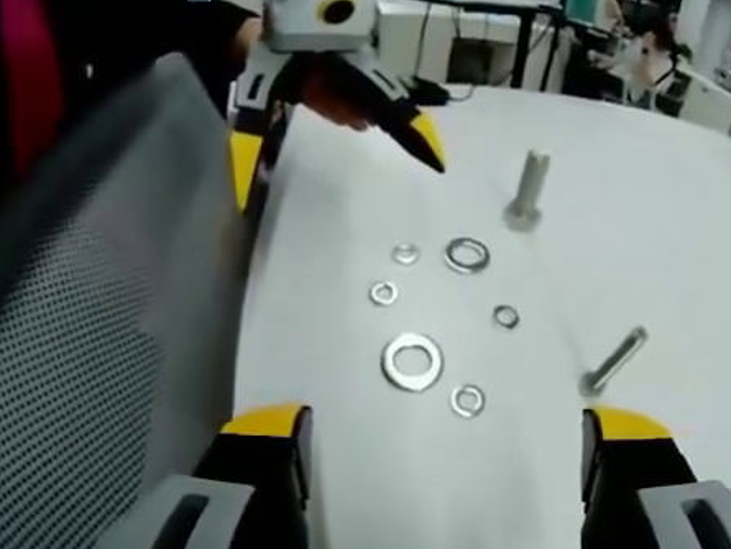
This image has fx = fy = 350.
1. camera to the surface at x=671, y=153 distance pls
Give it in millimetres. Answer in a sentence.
I'd estimate 390 millimetres.
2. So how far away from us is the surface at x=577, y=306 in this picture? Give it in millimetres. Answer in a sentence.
It's 210 millimetres away.
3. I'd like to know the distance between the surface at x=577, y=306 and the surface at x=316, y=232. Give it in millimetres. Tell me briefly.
Estimated: 205 millimetres.
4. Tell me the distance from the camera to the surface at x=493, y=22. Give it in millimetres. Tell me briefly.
1520 millimetres, roughly.
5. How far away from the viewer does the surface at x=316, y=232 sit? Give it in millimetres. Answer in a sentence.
The surface at x=316, y=232 sits about 275 millimetres away.
